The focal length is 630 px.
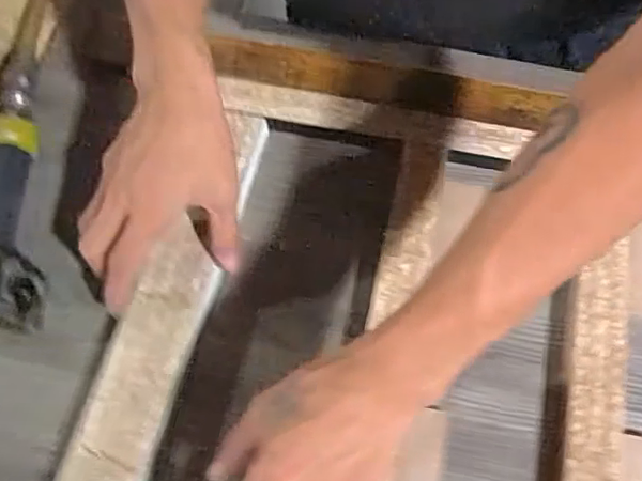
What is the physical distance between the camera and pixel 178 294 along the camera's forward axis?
0.472 metres

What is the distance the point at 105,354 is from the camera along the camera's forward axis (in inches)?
17.95

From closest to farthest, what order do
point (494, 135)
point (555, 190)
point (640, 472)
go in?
point (555, 190)
point (640, 472)
point (494, 135)

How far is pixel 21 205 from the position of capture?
510mm

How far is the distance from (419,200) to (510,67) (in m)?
0.153

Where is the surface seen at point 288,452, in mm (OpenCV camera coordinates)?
(-16, 111, 330)

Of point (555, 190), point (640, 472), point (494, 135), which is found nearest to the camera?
point (555, 190)

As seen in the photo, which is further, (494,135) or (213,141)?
(494,135)

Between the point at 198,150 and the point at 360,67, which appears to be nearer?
the point at 198,150

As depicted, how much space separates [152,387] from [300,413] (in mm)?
150

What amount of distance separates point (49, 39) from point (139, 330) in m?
0.304

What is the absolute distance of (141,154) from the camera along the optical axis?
0.429 meters

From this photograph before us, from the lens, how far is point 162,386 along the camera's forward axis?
17.51 inches

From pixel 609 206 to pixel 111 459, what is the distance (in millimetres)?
346

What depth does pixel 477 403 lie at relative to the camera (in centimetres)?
43.7

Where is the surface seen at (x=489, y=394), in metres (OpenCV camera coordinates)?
(0.122, 0.111, 0.440)

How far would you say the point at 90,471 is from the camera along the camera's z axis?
0.424m

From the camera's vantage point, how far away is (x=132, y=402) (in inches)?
17.38

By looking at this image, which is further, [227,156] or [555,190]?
[227,156]

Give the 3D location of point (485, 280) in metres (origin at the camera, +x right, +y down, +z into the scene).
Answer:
(0.086, 0.021, 0.322)

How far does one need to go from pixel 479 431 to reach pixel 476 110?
0.880 ft

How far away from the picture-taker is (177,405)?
17.80 inches

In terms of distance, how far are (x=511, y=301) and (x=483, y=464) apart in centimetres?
15.6
